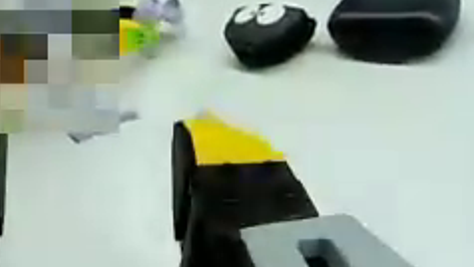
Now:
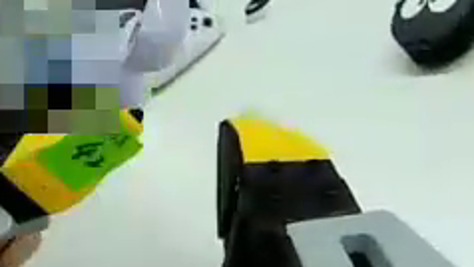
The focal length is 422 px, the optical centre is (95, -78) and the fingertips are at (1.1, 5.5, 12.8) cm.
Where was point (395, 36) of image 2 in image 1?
[226, 34]
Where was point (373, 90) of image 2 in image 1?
[199, 74]
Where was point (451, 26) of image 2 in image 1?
[271, 39]
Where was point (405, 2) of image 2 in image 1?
[242, 10]
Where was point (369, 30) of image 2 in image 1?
[210, 25]
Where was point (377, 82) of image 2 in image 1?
[203, 69]
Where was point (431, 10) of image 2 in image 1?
[257, 22]
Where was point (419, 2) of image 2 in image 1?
[251, 13]
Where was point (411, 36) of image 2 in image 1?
[238, 38]
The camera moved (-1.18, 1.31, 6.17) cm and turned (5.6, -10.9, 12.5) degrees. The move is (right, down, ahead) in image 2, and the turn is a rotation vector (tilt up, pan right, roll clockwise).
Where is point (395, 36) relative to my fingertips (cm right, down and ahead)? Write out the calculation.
Same point in image 1: (226, 34)
Lens distortion: too large to triangulate
Depth by eye ≈ 20.4 cm
Right of the camera ≈ 18.5 cm
Down from the camera ≈ 7.1 cm
Offset = (right, down, depth) - fingertips = (18.5, 7.1, 20.4) - (1.1, 5.5, 12.8) = (17.4, 1.6, 7.6) cm
Between the fingers? no
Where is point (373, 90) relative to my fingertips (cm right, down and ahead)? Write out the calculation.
Same point in image 1: (199, 74)
Lens distortion: too large to triangulate
Depth by eye ≈ 20.7 cm
Right of the camera ≈ 17.5 cm
Down from the camera ≈ 10.6 cm
Offset = (right, down, depth) - fingertips = (17.5, 10.6, 20.7) - (1.1, 5.5, 12.8) = (16.4, 5.1, 7.9) cm
Between the fingers? no
